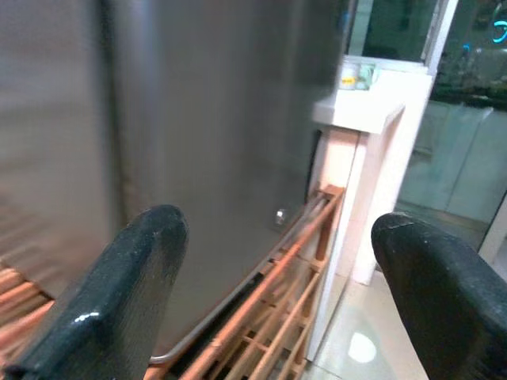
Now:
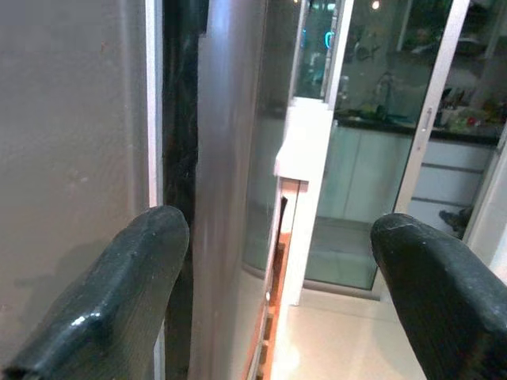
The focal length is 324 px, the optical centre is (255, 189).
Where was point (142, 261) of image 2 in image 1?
on the gripper
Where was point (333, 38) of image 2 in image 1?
out of view
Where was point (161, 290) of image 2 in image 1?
on the gripper
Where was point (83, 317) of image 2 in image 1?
on the gripper
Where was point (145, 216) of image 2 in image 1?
on the gripper
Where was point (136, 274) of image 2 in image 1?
on the gripper
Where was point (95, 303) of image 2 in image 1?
on the gripper
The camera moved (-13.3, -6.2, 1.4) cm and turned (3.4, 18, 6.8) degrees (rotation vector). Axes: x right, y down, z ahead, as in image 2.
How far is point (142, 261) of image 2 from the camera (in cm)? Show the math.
In image 1: it moves with the camera, so can't triangulate
Depth by eye ≈ 6.9 cm
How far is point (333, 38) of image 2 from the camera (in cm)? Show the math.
In image 1: out of view, so can't triangulate
Depth by eye ≈ 110.5 cm
